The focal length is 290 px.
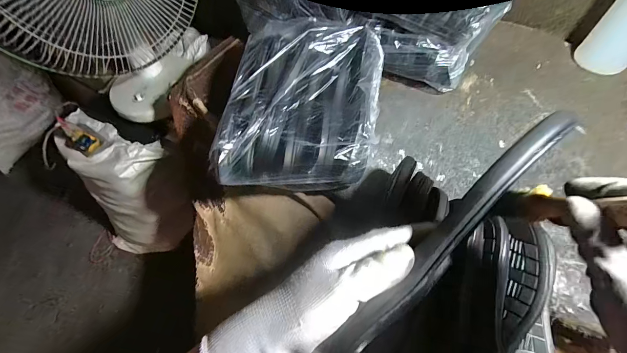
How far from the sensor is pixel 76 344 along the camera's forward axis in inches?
34.64

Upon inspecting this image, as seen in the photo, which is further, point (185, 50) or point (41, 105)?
point (41, 105)

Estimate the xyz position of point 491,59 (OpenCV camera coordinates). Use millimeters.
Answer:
(379, -248, 620)

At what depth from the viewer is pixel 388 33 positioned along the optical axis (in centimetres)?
52.8

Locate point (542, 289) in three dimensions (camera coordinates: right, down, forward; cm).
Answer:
(24.6, 12.1, 31.3)

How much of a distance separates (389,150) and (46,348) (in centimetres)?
113.3

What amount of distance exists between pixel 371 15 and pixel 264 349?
0.553m

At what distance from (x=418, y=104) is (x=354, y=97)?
0.611 feet

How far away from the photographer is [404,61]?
21.16 inches

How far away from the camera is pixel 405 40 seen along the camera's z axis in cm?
51.4

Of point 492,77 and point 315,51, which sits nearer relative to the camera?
point 315,51

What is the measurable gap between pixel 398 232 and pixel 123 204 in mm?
752

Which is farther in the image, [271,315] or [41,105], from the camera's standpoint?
[41,105]

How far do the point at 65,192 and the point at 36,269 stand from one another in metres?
0.279

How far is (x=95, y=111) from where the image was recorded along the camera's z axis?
30.71 inches

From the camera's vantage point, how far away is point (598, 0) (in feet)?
1.937

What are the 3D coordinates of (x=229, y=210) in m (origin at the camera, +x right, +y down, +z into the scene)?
(-0.160, 0.064, 0.551)

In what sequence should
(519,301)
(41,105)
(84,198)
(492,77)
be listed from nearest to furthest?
(519,301), (492,77), (84,198), (41,105)

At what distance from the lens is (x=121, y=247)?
38.42 inches

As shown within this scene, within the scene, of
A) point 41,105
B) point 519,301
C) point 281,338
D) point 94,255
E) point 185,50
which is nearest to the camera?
point 281,338

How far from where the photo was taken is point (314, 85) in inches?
18.15

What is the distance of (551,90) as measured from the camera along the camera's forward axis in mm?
576

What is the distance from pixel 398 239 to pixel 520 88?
53.7cm
